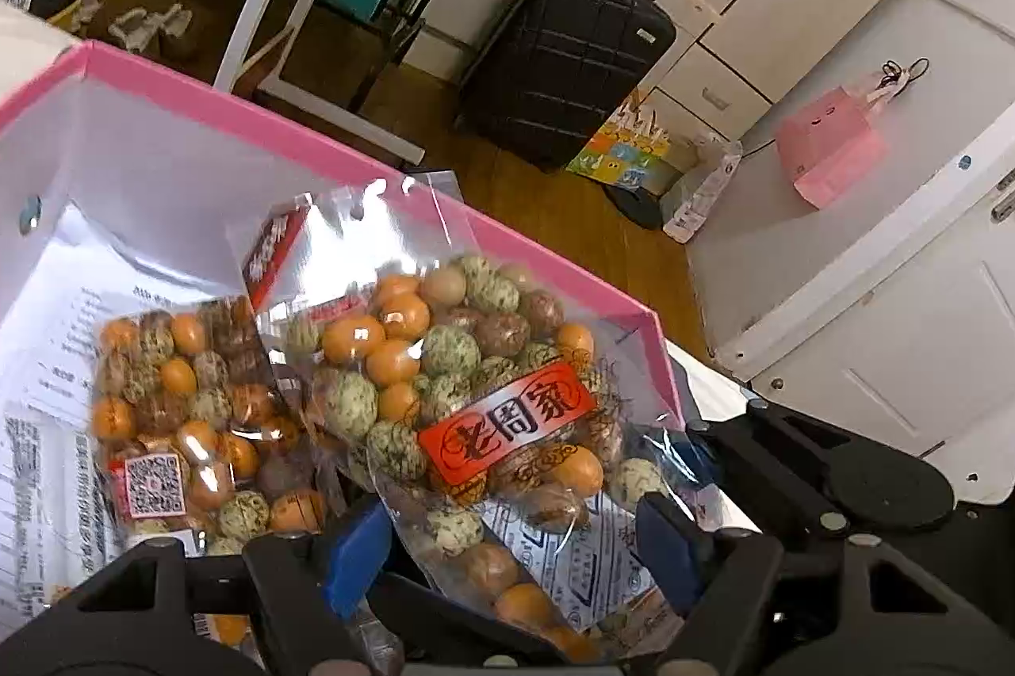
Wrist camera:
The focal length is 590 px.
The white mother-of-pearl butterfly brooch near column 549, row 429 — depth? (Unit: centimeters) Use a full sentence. I can't answer that: there isn't a white mother-of-pearl butterfly brooch in the photo.
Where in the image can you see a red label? column 478, row 422
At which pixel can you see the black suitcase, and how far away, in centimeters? column 566, row 51, 117.6 cm
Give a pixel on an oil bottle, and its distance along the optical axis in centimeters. I can't tell, because I don't see any oil bottle.
